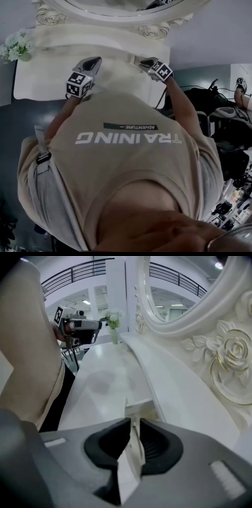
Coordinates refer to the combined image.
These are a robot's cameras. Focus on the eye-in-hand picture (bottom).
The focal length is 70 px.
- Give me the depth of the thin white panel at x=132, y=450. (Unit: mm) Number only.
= 136
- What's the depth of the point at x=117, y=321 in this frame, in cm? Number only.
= 45.4
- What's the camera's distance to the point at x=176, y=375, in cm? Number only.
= 15.0
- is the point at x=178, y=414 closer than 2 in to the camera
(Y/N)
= N.
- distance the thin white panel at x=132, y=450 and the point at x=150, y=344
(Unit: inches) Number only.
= 15.0
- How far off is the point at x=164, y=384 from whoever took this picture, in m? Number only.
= 0.135
